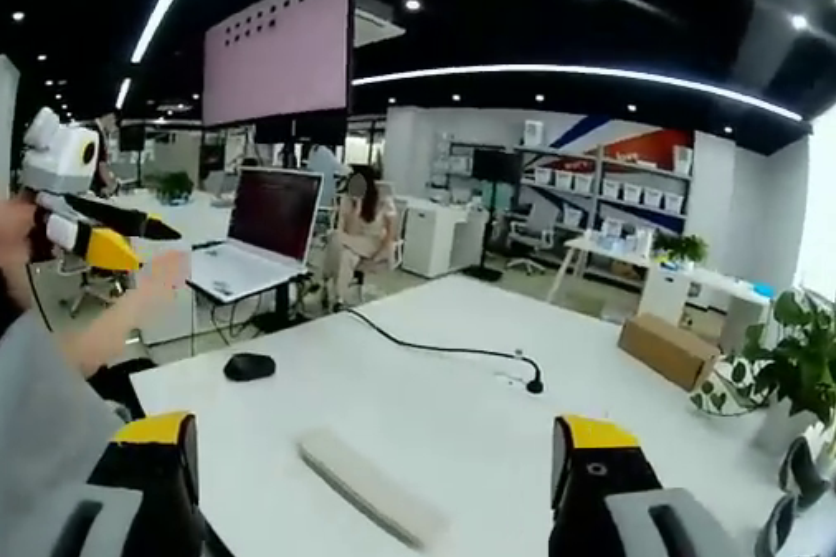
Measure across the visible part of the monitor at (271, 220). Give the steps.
Real size ≈ 22.4 cm
Edges: (266, 249), (282, 170)
Size in the image = √((282 - 266)² + (249 - 170)²) = 81 px
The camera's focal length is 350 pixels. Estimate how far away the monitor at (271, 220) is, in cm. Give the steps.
Distance = focal length × real size / size in the image = 350 × 22.4 / 81 = 96.8 cm
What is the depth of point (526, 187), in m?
5.59
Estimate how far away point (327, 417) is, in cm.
52.4
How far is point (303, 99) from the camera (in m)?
0.72
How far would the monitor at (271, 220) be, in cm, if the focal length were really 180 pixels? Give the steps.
Distance = focal length × real size / size in the image = 180 × 22.4 / 81 = 49.8 cm
